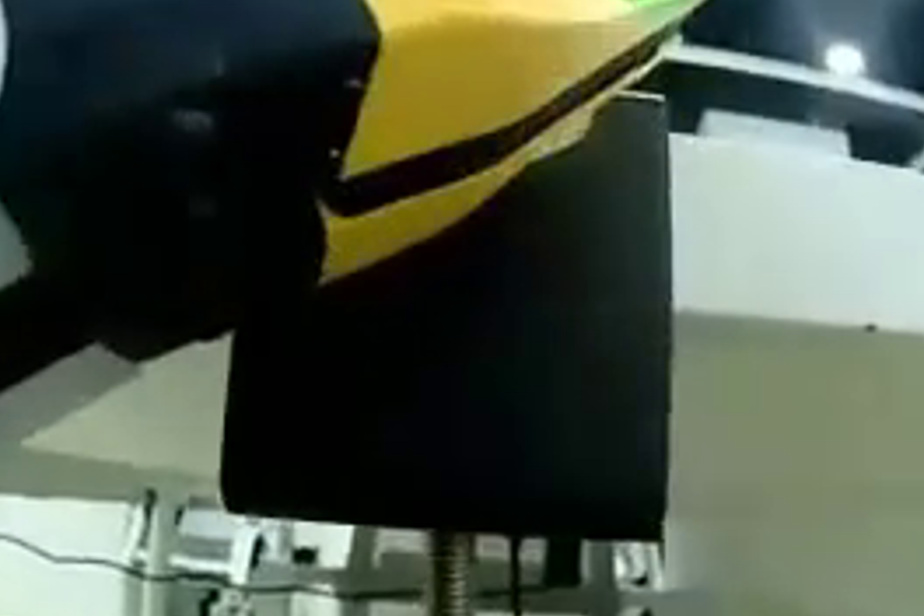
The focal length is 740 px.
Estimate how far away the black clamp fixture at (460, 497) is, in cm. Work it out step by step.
Physical span ≈ 4.8 cm
Edge pixels: (224, 489), (661, 505)
Apparent span = √((661 - 224)² + (505 - 489)²) = 437 px
Distance from the camera = focal length · physical span / apparent span = 740 · 4.8 / 437 = 8.1 cm
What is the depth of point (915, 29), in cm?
253.5
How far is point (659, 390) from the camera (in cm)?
7.9
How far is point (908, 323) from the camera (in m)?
0.081
